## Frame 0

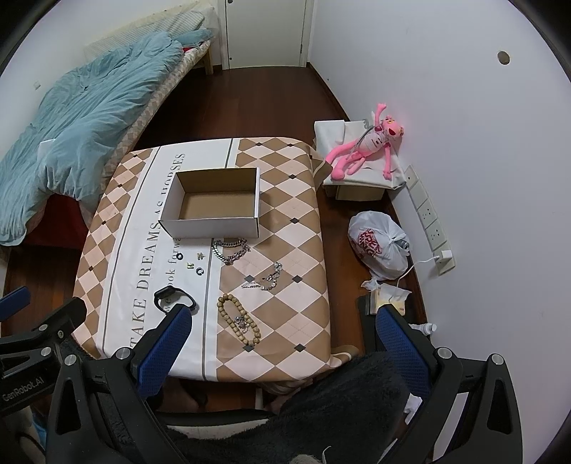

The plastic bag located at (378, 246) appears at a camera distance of 29 in.
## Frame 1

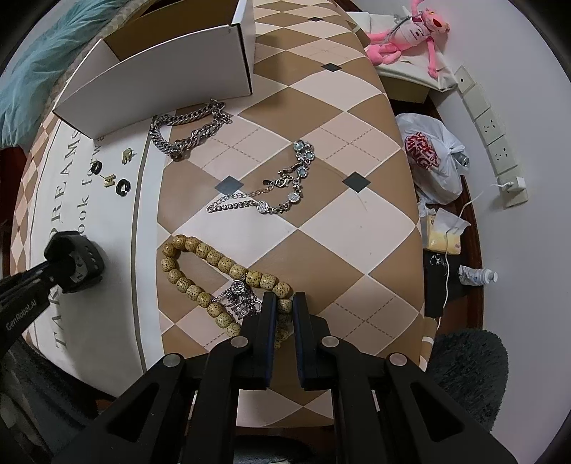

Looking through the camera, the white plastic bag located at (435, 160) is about 17 in away.
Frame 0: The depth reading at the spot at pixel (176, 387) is 22 in.
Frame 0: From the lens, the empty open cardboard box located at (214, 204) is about 18 in away.
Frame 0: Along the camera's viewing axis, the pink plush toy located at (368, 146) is 33 in out.
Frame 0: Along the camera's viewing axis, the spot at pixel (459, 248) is 21 in out.
